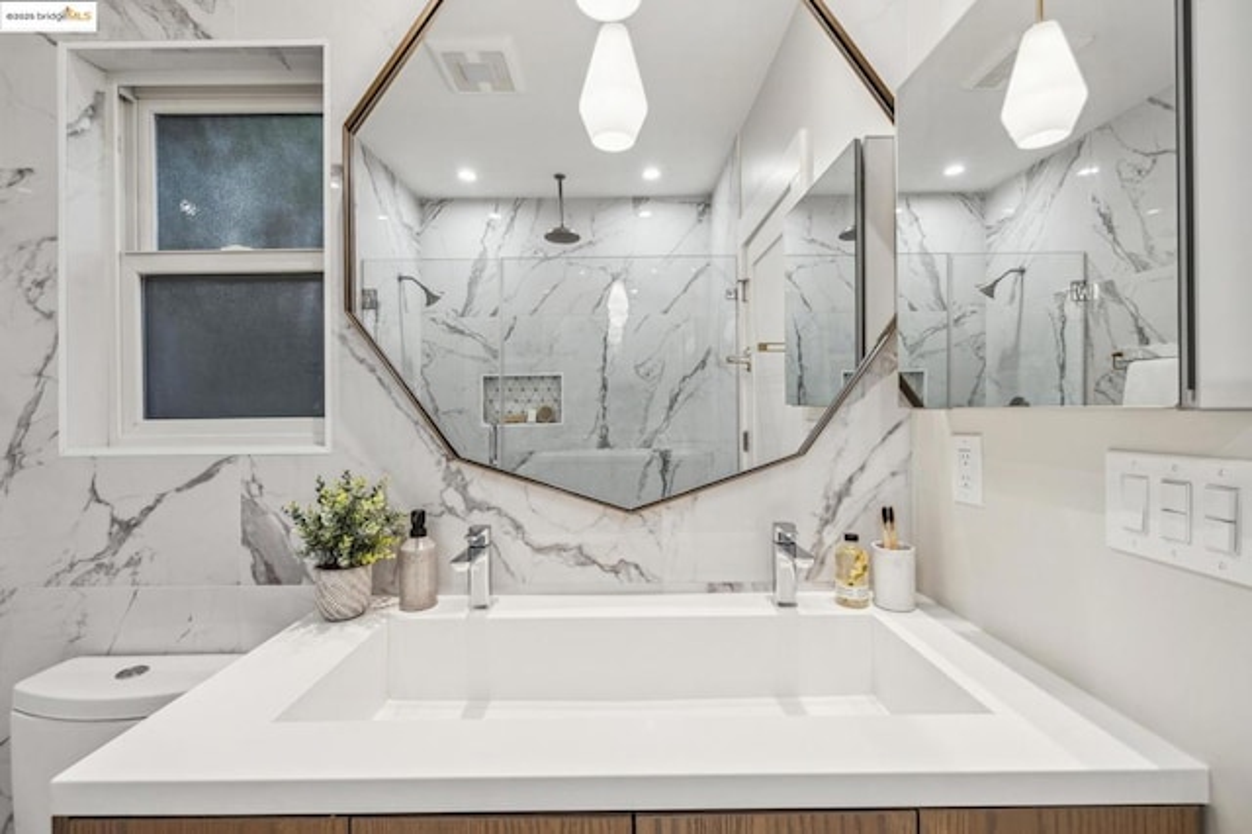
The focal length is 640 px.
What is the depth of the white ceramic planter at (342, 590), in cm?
104.2
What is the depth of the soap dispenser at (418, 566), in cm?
109.1
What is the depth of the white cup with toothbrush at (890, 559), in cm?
106.4
